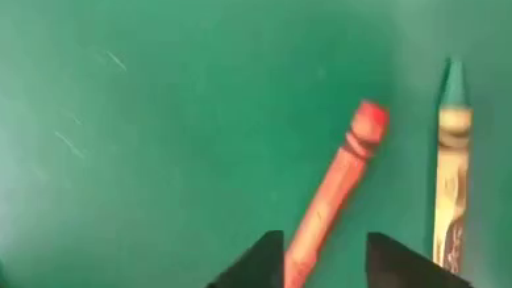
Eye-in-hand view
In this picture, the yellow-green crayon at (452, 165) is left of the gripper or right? right
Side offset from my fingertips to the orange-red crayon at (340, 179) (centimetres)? 0.5 centimetres right
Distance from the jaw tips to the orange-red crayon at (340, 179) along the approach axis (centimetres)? 1.9 centimetres
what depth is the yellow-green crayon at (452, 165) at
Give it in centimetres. 11.9 centimetres
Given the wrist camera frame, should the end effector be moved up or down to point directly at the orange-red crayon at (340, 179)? up
